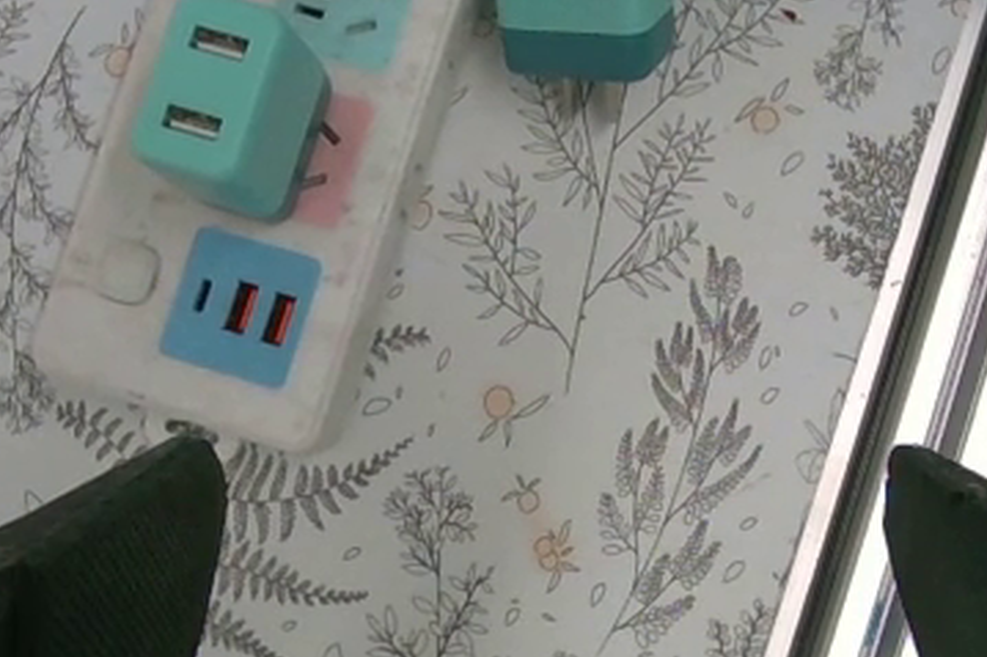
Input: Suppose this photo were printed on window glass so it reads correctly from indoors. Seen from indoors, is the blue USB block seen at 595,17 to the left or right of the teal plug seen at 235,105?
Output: Right
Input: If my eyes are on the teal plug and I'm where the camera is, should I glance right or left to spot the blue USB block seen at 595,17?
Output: Right
